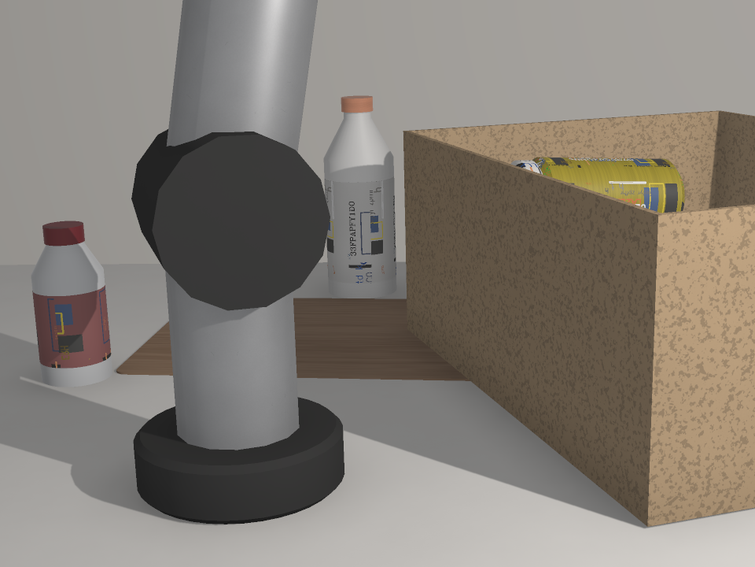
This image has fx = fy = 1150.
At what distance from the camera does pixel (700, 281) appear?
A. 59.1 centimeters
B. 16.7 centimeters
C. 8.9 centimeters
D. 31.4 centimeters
A

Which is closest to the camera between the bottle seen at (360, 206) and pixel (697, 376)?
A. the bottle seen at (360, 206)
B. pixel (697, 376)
B

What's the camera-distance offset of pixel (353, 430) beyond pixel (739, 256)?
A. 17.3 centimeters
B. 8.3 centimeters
A

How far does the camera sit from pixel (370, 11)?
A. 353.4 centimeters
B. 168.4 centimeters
A

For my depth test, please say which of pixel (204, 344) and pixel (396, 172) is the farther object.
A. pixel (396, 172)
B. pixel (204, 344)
A

